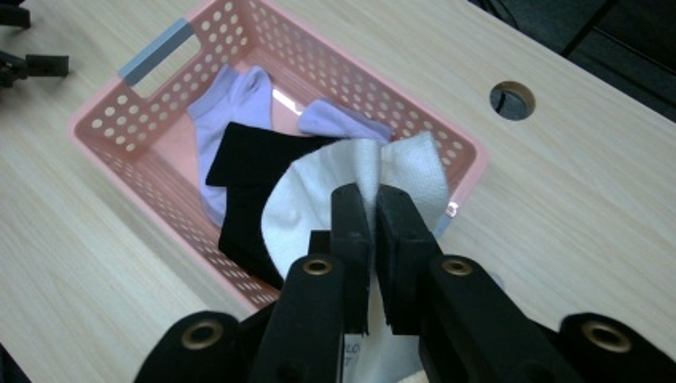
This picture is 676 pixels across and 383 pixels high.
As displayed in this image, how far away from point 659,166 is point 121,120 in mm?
535

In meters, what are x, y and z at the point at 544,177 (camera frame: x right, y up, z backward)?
(0.210, 0.013, -0.349)

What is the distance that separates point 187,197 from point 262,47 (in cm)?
18.7

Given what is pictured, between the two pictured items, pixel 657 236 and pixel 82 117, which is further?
pixel 657 236

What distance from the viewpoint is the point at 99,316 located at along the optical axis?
32.1cm

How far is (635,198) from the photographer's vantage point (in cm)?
34.1

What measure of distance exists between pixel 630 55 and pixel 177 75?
137.8 centimetres

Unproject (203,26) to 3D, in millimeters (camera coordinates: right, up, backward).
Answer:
(-128, 158, -330)

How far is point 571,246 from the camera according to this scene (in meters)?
0.329

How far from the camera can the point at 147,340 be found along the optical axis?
314mm

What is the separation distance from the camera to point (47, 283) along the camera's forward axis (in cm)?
33.2

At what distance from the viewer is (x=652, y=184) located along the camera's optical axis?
0.345m

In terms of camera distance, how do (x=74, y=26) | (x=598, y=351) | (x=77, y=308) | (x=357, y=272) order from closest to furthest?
1. (x=598, y=351)
2. (x=357, y=272)
3. (x=77, y=308)
4. (x=74, y=26)

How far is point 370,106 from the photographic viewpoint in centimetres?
33.3

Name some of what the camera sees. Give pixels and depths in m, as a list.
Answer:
- pink perforated basket (144,150): 0.363 m
- black sock (246,174): 0.336 m
- lilac sock (227,102): 0.377 m
- white sock (308,198): 0.129 m

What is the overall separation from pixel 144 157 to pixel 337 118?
0.208 m

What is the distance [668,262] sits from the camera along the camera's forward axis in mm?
323

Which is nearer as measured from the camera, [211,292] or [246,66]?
[211,292]
